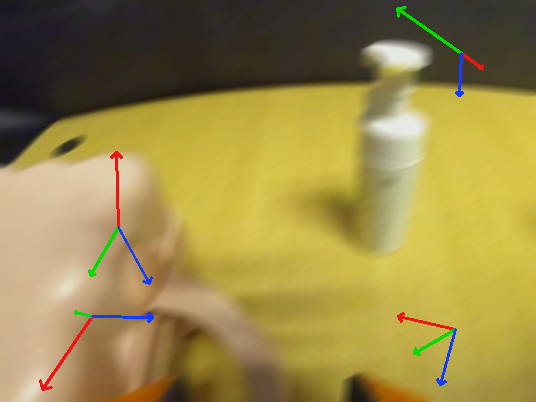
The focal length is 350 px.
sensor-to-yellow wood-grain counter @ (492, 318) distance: 8.8 inches
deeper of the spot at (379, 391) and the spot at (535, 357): the spot at (535, 357)
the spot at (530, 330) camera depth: 8.1 inches
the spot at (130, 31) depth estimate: 18.1 inches
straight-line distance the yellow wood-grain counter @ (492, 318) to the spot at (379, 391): 7.0 inches
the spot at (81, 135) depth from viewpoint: 22.2 inches
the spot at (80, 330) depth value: 4.9 inches
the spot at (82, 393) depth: 4.3 inches
